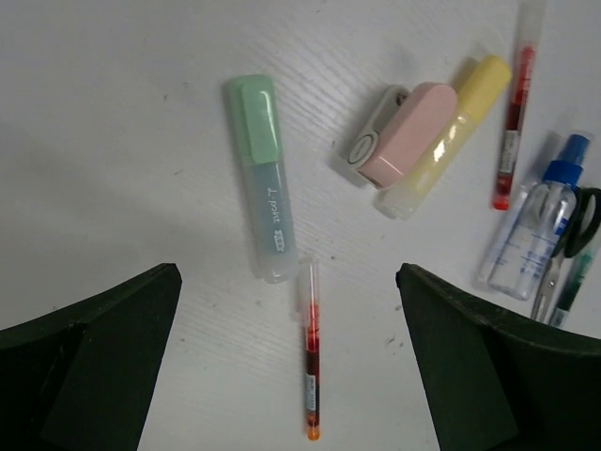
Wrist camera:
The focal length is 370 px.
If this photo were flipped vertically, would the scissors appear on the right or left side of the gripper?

right

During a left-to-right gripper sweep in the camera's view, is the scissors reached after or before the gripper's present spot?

after

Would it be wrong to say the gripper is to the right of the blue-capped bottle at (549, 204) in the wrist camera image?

yes

